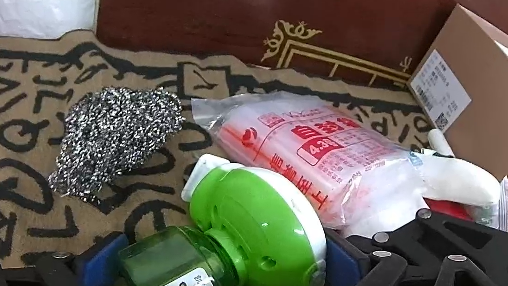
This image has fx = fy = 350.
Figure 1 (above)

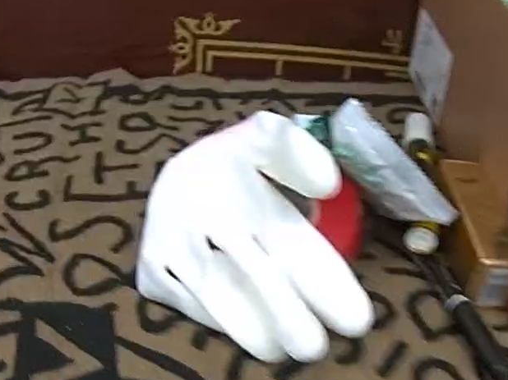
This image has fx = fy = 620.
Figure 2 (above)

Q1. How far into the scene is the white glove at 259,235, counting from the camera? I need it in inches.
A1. 10.1 inches.

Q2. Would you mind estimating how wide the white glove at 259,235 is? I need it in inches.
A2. 3.2 inches.

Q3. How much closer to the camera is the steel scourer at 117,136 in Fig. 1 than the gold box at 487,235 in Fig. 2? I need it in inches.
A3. 4.9 inches.

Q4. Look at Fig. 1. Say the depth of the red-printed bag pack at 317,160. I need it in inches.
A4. 6.6 inches.

